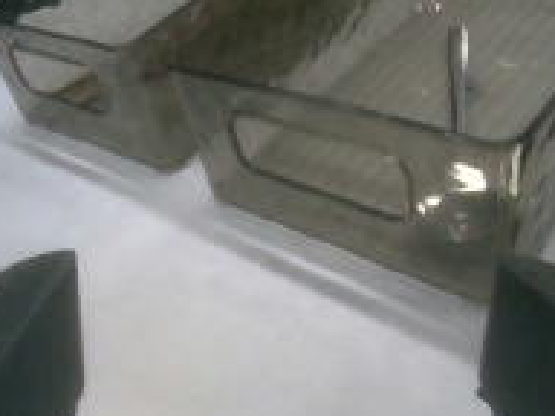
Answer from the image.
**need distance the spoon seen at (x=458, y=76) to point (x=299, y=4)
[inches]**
3.8 inches

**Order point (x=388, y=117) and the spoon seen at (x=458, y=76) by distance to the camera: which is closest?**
point (x=388, y=117)

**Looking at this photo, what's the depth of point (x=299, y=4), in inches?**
12.9 inches

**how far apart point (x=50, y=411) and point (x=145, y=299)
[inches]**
7.8 inches

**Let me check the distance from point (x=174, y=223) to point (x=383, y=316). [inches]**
4.6 inches

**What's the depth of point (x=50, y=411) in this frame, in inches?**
3.0 inches

